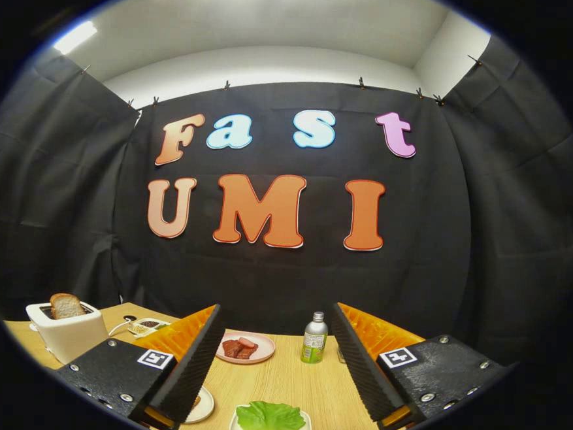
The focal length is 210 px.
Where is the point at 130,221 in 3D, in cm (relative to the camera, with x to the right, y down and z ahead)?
(-82.2, 3.7, 92.2)

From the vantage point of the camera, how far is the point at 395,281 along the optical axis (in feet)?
2.427

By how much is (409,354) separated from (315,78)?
1416 millimetres

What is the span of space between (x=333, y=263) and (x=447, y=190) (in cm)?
63.2

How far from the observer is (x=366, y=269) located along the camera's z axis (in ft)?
2.492

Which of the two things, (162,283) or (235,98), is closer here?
(162,283)

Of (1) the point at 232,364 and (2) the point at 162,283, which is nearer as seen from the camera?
(1) the point at 232,364

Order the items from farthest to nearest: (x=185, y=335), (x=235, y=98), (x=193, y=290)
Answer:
1. (x=235, y=98)
2. (x=193, y=290)
3. (x=185, y=335)

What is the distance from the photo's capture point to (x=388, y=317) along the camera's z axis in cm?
72.1

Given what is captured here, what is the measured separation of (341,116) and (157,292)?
1335mm

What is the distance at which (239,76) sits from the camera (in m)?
1.120

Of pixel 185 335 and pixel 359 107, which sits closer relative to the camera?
pixel 185 335

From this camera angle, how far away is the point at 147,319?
0.577m

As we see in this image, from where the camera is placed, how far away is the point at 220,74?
3.778ft

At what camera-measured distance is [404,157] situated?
0.832 metres

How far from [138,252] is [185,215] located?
39.1 cm

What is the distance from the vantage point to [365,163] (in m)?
0.841

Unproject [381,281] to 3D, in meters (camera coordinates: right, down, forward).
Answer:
(0.372, 0.295, 0.746)

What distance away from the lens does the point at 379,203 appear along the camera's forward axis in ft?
2.638

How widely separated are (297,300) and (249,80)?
142.2 cm

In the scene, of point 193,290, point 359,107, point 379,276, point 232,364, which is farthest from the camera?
point 359,107

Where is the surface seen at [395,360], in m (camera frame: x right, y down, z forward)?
(0.045, 0.067, 0.059)

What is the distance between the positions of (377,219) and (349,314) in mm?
742
